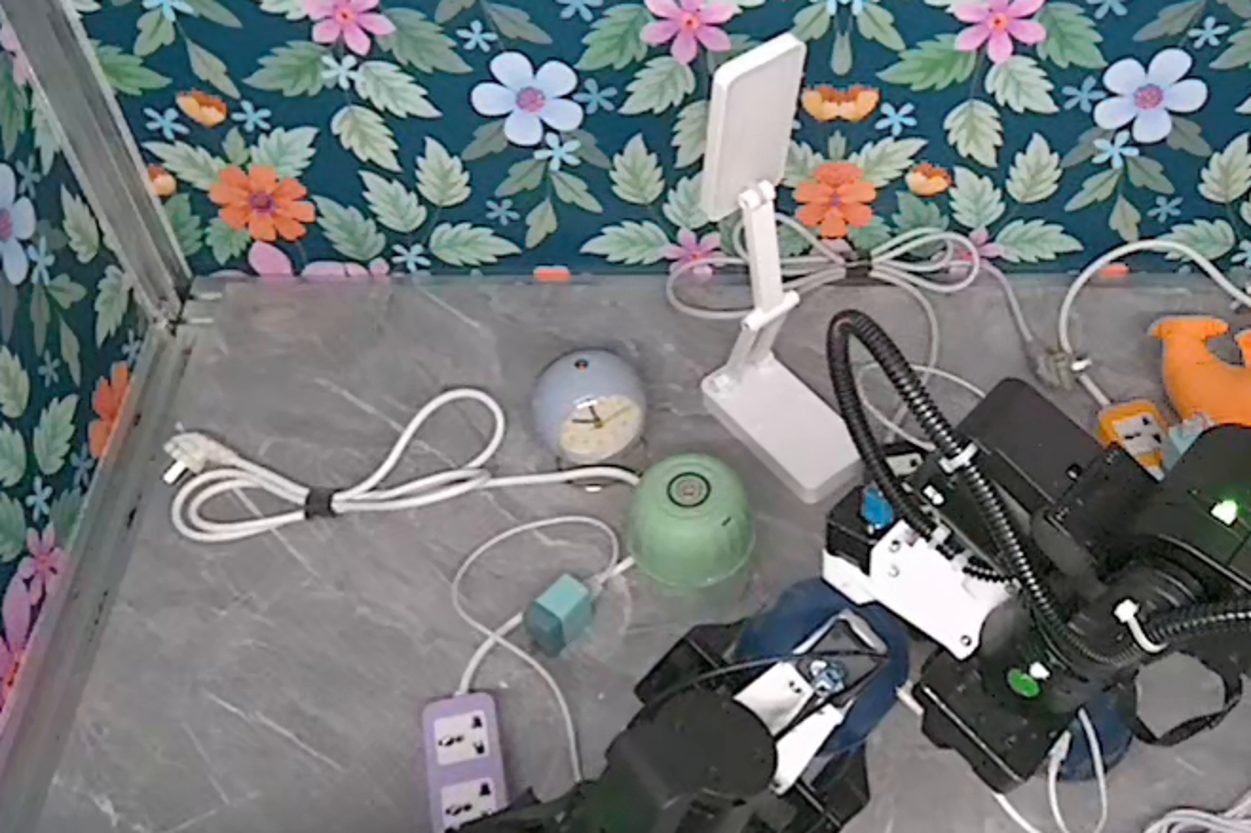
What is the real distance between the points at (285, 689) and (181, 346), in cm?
38.3
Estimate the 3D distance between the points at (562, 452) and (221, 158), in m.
0.396
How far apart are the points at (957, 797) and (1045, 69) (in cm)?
56.6
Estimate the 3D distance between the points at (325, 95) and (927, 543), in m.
0.705
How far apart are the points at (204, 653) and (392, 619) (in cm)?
13.3
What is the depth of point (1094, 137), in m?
1.156
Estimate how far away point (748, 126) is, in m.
0.881
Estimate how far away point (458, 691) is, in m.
0.967
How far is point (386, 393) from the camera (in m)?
1.155
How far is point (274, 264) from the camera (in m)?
1.248
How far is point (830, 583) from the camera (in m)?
0.686
